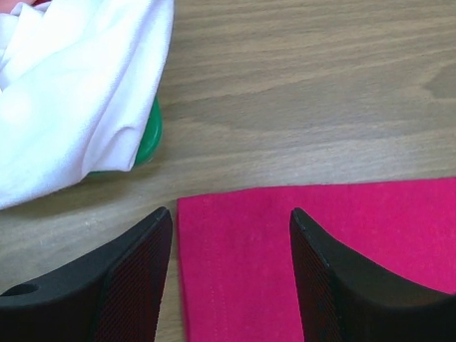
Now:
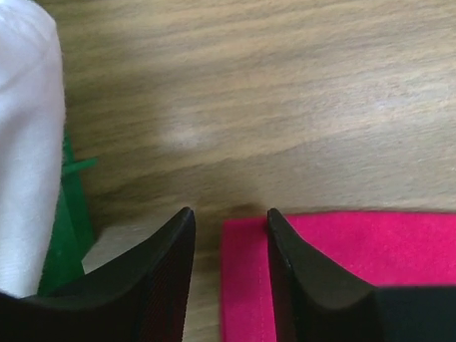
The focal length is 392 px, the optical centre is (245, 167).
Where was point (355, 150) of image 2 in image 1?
[307, 92]
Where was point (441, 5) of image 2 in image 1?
[350, 12]
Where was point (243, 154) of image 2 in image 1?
[237, 92]
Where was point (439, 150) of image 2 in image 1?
[357, 94]
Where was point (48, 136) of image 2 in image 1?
[171, 7]
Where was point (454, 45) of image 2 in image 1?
[360, 34]
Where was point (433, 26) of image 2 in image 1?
[347, 23]
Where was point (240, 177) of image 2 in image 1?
[236, 107]
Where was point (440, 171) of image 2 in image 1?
[359, 107]
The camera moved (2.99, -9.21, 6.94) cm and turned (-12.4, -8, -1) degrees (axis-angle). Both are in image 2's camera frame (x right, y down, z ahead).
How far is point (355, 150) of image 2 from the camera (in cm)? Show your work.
Match in image 1: (307, 92)
Lens distortion: small
Without the rotation = (307, 92) rotated by (12.4, 8, 1) degrees = (374, -4)
Shift in y = -4 - 150 = -154 px
Pixels from centre = -4 - 167 = -171 px
Depth = (focal length * move down - pixels from centre * move ahead) / shift = (392 * (-9.21) - (-171) * 6.94) / (-154) = (-3610.32 - (-1186.74)) / (-154) = -2423.58 / (-154) = 15.7 cm
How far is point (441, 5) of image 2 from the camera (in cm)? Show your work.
Match in image 1: (350, 12)
Lens distortion: small
Without the rotation = (350, 12) rotated by (12.4, 8, 1) degrees = (433, -107)
Shift in y = -107 - 5 = -112 px
Pixels from centre = -107 - 167 = -274 px
Depth = (focal length * move down - pixels from centre * move ahead) / shift = (392 * (-9.21) - (-274) * 6.94) / (-112) = (-3610.32 - (-1901.56)) / (-112) = -1708.76 / (-112) = 15.3 cm
